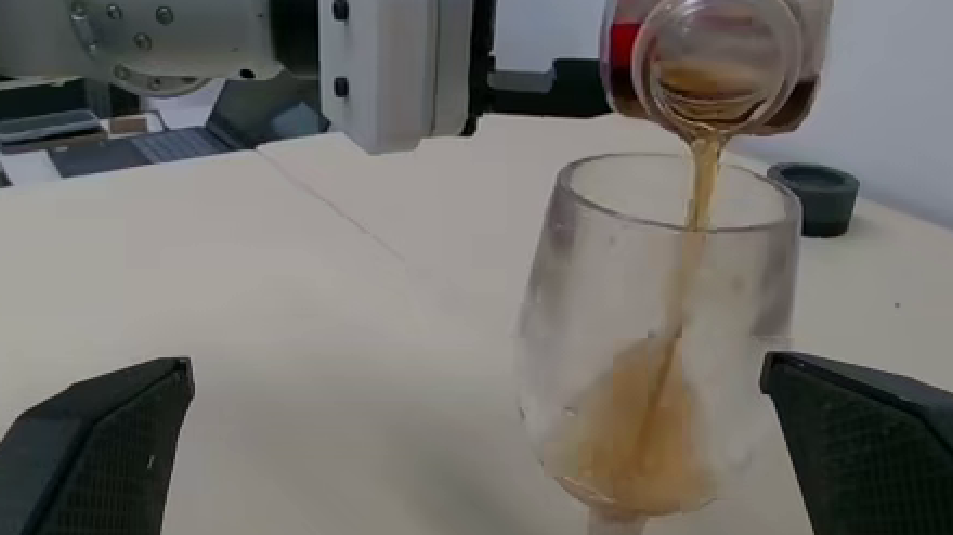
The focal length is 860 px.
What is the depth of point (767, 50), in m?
0.189
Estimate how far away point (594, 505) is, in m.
0.228
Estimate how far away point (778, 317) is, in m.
0.201
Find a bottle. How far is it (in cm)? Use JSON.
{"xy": [696, 70], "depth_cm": 19.6}
